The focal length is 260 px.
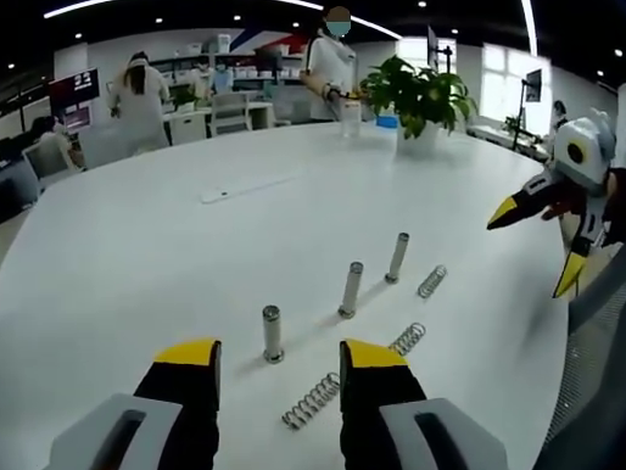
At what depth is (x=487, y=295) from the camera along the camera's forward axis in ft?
0.828

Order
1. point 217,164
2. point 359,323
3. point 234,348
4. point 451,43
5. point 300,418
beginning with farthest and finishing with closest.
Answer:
1. point 451,43
2. point 217,164
3. point 359,323
4. point 234,348
5. point 300,418

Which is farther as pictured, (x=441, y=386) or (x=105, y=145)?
(x=105, y=145)

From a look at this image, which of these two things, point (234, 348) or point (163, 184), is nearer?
point (234, 348)

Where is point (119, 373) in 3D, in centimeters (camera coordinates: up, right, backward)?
(-12.1, -15.8, -14.9)

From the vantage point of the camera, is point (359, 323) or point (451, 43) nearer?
point (359, 323)

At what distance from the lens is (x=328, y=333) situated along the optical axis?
0.218 metres

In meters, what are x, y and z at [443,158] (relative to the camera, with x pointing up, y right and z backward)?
(0.258, 0.465, -0.793)

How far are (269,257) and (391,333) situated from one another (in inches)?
6.53

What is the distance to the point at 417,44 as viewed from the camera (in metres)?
4.281

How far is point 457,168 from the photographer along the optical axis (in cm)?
70.4

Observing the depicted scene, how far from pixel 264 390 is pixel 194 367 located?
0.113 meters

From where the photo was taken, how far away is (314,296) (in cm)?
25.6

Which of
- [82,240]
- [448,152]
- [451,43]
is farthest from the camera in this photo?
[451,43]

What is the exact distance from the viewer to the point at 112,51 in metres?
2.916

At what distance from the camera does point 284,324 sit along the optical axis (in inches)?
8.78

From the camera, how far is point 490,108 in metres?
3.676

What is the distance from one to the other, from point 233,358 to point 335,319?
0.098 meters

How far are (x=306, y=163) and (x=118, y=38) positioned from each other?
5.738m

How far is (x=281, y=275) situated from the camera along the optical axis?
28.0 cm

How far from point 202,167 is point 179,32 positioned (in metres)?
5.611

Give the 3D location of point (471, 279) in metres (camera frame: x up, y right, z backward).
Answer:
(-0.057, 0.202, -0.278)

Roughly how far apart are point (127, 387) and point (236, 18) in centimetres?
637.6
